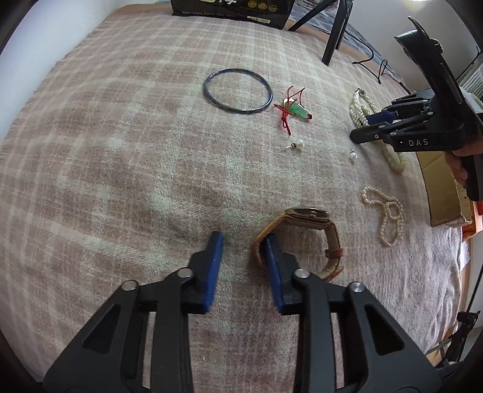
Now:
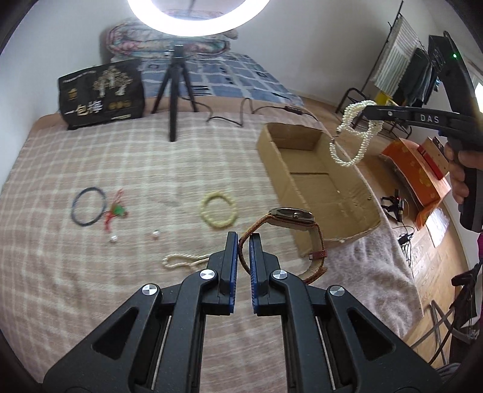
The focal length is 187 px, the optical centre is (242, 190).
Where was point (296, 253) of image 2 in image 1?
[430, 221]
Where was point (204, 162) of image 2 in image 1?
[368, 100]
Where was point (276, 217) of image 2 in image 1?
moved
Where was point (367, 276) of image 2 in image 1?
[451, 263]
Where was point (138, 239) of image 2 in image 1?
[331, 156]
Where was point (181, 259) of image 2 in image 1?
[376, 196]
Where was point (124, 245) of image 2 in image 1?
[312, 159]
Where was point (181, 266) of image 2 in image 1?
[377, 204]
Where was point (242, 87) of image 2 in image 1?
[356, 46]
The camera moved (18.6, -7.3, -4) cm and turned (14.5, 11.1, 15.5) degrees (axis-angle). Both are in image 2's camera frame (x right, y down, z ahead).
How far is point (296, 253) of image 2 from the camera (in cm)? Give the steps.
Same point in image 1: (430, 221)
Lens distortion: too large to triangulate
Estimated depth ≈ 26.1 cm
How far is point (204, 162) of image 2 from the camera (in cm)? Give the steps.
Same point in image 1: (368, 100)
Lens distortion: too large to triangulate
Estimated depth ≈ 33.2 cm
